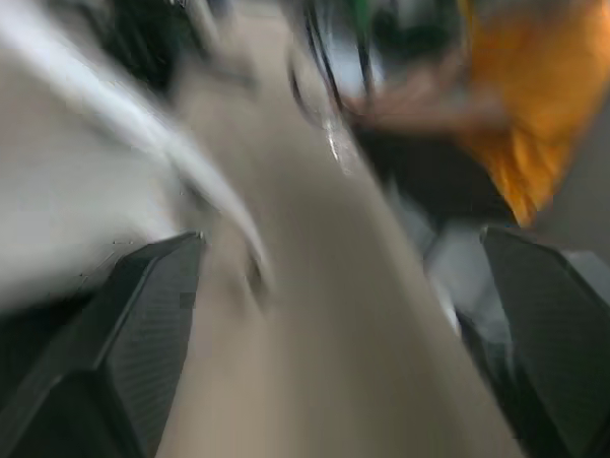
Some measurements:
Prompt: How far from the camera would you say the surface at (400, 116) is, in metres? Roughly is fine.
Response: 0.96 metres.

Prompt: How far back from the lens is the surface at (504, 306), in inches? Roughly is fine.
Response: 4 inches.

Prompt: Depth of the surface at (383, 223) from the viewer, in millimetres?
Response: 300 millimetres.

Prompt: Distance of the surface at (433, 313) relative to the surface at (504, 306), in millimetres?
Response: 150 millimetres.

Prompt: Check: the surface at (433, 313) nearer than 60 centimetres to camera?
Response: Yes.

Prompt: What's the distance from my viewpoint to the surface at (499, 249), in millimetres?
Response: 94 millimetres.

